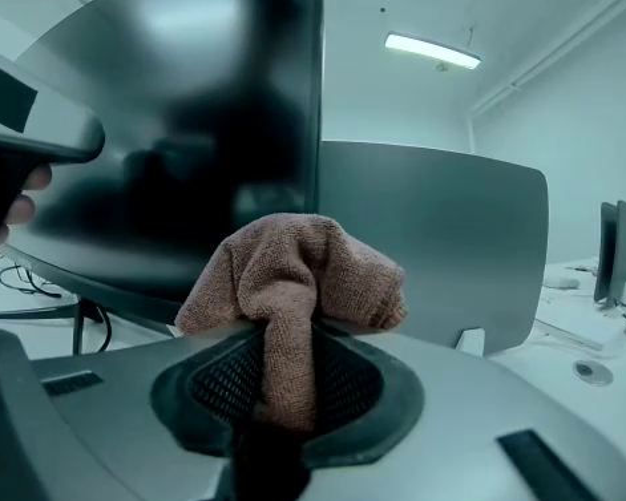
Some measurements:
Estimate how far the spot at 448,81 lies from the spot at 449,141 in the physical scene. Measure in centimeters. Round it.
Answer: 96 cm
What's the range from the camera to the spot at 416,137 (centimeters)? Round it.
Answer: 271 cm
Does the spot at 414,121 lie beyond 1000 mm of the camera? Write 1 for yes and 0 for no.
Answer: 1
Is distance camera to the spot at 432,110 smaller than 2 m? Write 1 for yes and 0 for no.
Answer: 0
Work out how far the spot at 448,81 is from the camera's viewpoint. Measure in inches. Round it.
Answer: 85 in
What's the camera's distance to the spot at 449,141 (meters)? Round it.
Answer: 2.67 m
